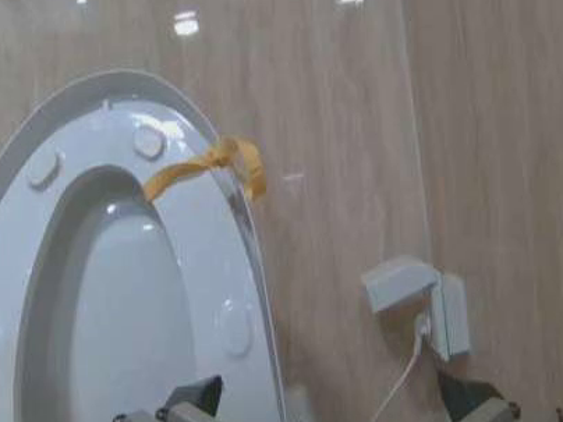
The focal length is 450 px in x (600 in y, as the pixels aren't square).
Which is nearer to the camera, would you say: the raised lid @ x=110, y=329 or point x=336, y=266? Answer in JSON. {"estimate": "raised lid @ x=110, y=329"}
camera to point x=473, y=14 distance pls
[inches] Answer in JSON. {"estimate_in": 22.7}
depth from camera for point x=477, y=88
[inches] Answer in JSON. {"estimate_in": 22.8}
